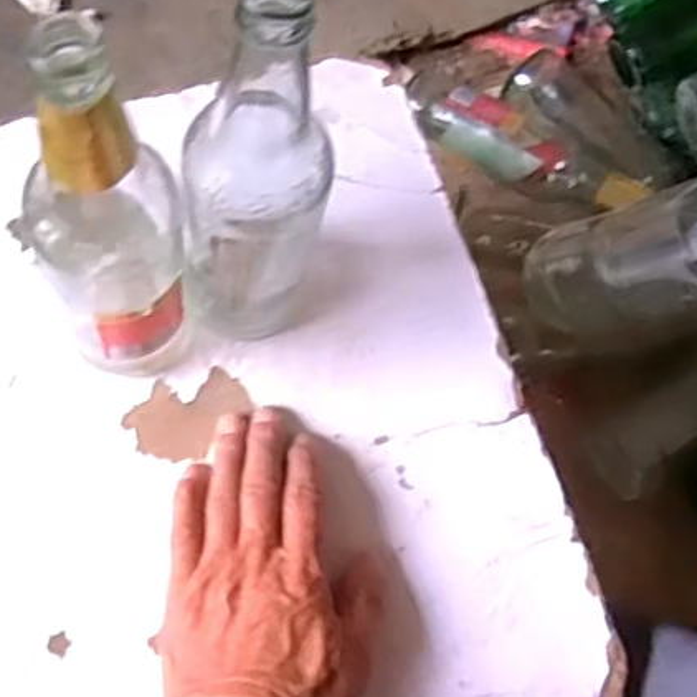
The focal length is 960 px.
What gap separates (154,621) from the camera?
0.49m

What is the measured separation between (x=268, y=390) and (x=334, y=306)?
63mm

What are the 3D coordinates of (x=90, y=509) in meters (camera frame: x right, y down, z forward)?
(-0.139, 0.086, 0.506)

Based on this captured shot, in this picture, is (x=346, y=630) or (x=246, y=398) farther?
(x=246, y=398)

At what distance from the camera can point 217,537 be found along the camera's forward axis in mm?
486

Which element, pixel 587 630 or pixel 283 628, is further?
pixel 587 630

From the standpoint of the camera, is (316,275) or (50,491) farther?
(316,275)

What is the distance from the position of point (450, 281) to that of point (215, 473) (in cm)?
18.0

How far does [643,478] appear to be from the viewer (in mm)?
761

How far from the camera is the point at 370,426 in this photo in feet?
1.77

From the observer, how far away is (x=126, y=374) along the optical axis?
53.1cm

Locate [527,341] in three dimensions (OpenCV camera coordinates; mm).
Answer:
(149, -7, 818)

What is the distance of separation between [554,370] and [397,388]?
303mm

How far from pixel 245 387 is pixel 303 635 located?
0.14 metres

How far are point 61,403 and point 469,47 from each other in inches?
23.62

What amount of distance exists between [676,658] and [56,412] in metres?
0.35

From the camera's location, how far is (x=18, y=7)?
0.87 m

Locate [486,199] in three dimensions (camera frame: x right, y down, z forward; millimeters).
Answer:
(120, -132, 849)

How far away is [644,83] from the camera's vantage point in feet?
2.96

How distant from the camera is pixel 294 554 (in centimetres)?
47.6

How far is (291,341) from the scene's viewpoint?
1.784 ft

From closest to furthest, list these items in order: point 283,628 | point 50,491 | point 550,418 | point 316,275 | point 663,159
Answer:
point 283,628 → point 50,491 → point 316,275 → point 550,418 → point 663,159

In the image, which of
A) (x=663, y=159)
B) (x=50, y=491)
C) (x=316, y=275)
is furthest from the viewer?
(x=663, y=159)
